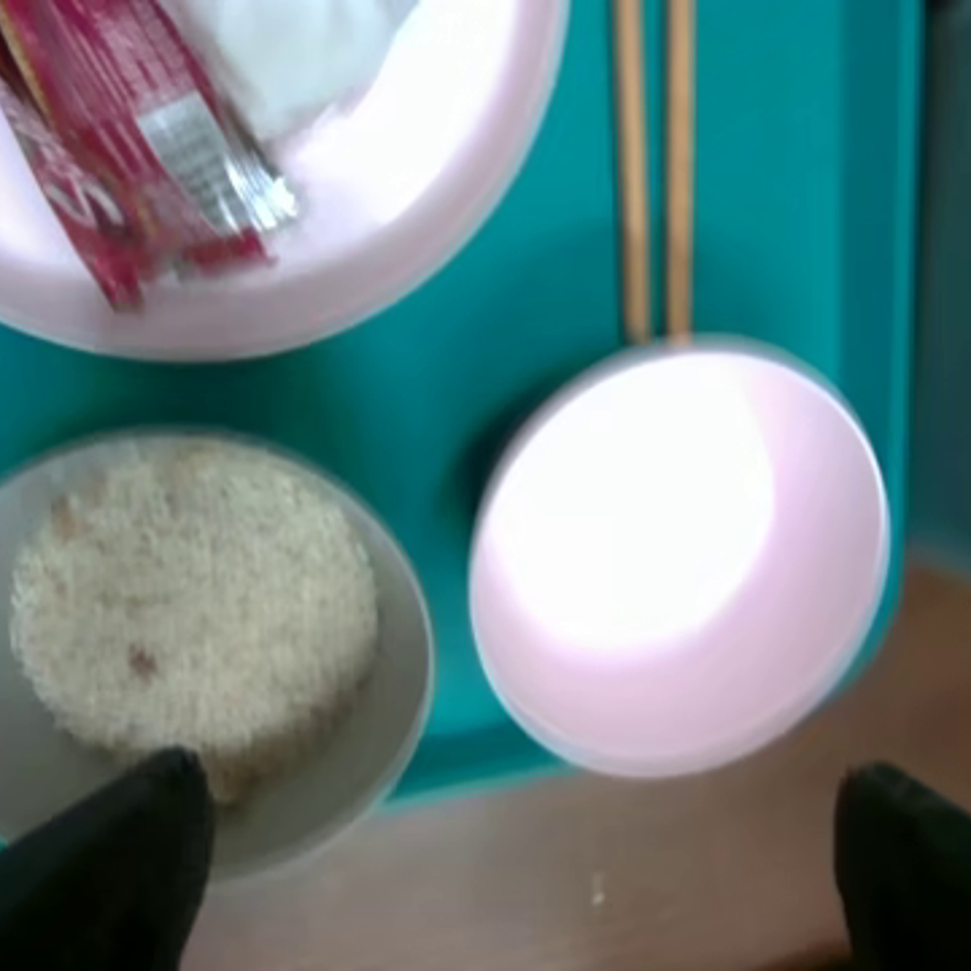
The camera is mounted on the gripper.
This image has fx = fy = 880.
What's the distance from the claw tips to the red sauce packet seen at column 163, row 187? About 0.175 m
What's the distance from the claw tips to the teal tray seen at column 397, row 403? About 0.171 m
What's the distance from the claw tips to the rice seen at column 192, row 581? About 0.169 m
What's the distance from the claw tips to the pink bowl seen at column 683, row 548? About 0.188 m
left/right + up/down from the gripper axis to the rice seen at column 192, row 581 Left 0.091 m, then down 0.055 m
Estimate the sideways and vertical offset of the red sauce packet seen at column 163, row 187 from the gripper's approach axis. Left 0.086 m, then up 0.045 m
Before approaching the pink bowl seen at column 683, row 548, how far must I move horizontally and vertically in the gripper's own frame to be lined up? Right 0.049 m, then down 0.067 m
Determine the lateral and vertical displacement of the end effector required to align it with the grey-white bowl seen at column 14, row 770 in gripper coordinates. Left 0.130 m, then down 0.089 m
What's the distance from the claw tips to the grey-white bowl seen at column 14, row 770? About 0.184 m
